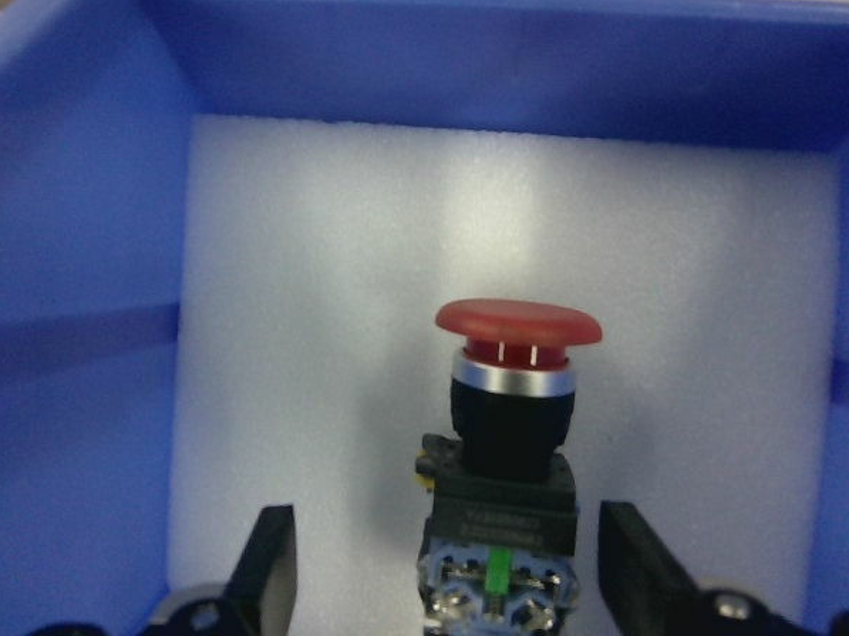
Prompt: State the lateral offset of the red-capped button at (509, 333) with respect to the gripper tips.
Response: right 0.013 m

